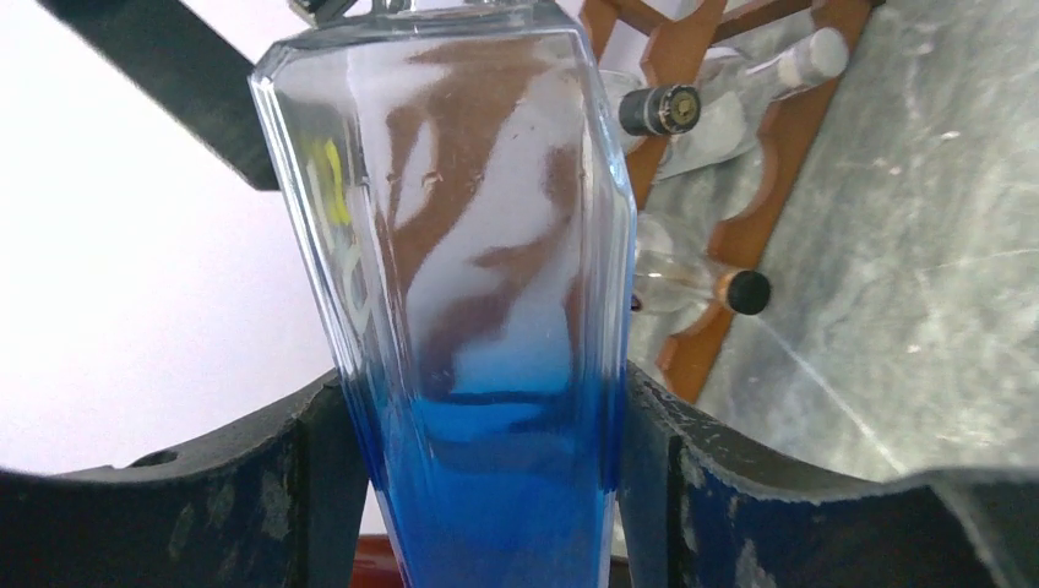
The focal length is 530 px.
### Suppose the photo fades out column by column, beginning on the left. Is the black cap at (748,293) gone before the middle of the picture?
no

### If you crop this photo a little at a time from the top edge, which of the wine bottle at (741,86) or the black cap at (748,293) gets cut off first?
the wine bottle

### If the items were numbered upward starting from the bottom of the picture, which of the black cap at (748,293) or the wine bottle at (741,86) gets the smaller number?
the black cap

